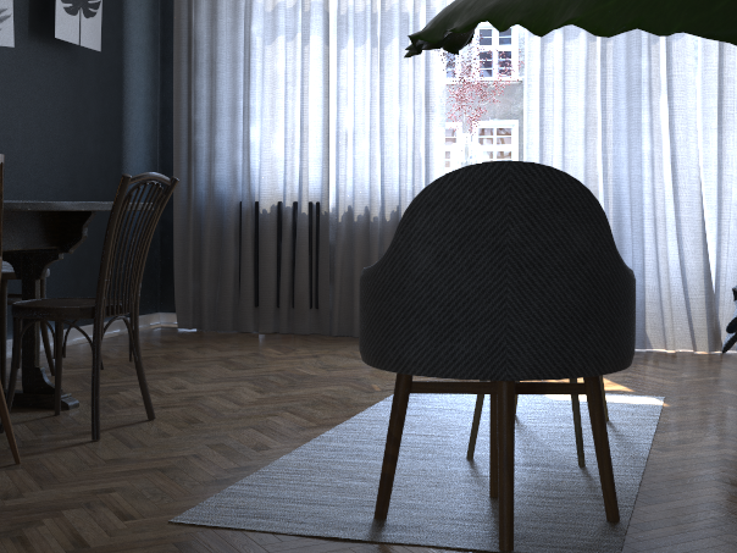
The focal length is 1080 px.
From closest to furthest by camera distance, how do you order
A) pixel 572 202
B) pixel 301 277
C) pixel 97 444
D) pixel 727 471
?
pixel 572 202 → pixel 727 471 → pixel 97 444 → pixel 301 277

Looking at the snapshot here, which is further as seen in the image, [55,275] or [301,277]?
[301,277]

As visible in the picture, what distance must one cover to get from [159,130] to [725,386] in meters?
3.69

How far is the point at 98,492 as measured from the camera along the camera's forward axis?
2.76 meters

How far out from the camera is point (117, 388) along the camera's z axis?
430 centimetres

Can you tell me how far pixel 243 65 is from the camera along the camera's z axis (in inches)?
240

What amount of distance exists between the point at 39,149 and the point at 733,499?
3.91 metres

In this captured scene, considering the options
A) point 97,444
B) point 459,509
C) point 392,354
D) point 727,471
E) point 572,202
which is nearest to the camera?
point 572,202

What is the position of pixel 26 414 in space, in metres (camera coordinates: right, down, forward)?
(-1.16, 0.47, 3.79)

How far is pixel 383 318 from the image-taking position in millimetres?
2377

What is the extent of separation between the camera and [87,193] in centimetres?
581

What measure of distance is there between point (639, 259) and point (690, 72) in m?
0.98

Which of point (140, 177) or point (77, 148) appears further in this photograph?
point (77, 148)

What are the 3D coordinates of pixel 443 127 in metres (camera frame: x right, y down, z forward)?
(0.40, -0.80, 5.79)

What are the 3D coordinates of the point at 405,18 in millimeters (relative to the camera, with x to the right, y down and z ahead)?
(199, -1383, 5747)

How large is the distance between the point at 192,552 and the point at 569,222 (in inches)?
40.6

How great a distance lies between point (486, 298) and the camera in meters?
2.23

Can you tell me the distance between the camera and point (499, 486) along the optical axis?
228cm

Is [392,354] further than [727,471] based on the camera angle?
No

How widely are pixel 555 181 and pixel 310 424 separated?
167cm

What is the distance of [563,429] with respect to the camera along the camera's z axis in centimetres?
349

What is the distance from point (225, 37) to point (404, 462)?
3743 mm

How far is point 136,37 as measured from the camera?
20.4 feet
